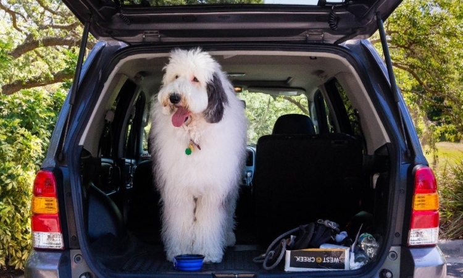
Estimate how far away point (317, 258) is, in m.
2.941
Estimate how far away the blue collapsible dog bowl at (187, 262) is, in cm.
314.8
